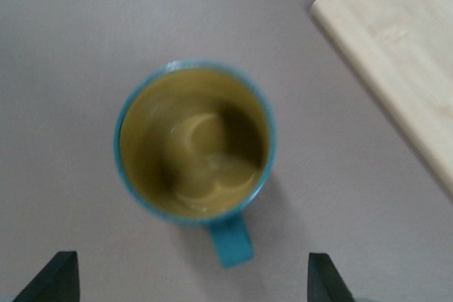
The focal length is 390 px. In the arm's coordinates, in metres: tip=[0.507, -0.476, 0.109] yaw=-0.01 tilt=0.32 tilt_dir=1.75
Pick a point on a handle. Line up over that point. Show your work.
Handle: at (229, 234)
Where the gripper would land: (214, 252)
Gap right in the image: about 0.015 m
Gap up in the image: about 0.015 m
Image right, in the arm's axes = (cos(yaw), sin(yaw)) = (cos(-0.01), sin(-0.01)) = (1.000, -0.010)
Image up, in the arm's axes = (-sin(yaw), cos(yaw)) = (0.010, 1.000)
Move = gap right * image right + gap up * image up = 0.015 * (1.000, -0.010) + 0.015 * (0.010, 1.000) = (0.015, 0.015) m
New position = tip + move = (0.507, -0.476) + (0.015, 0.015) = (0.522, -0.461) m
Distance to move = sqrt(0.015^2 + 0.015^2) = 0.021 m
Lined up to begin with (within 0.02 m)? 0.021 >= 0.02, so no
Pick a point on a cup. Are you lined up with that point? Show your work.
Cup: at (195, 139)
Where the gripper would land: (214, 252)
Gap right in the image: about -0.013 m
Gap up in the image: about 0.082 m
Image right, in the arm's axes = (cos(yaw), sin(yaw)) = (cos(-0.01), sin(-0.01)) = (1.000, -0.010)
Image up, in the arm's axes = (-sin(yaw), cos(yaw)) = (0.010, 1.000)
Move = gap right * image right + gap up * image up = -0.013 * (1.000, -0.010) + 0.082 * (0.010, 1.000) = (-0.012, 0.082) m
New position = tip + move = (0.507, -0.476) + (-0.012, 0.082) = (0.495, -0.394) m
Distance to move = sqrt((-0.012)^2 + 0.082^2) = 0.083 m
Lined up (within 0.02 m)? 0.083 >= 0.02, so no
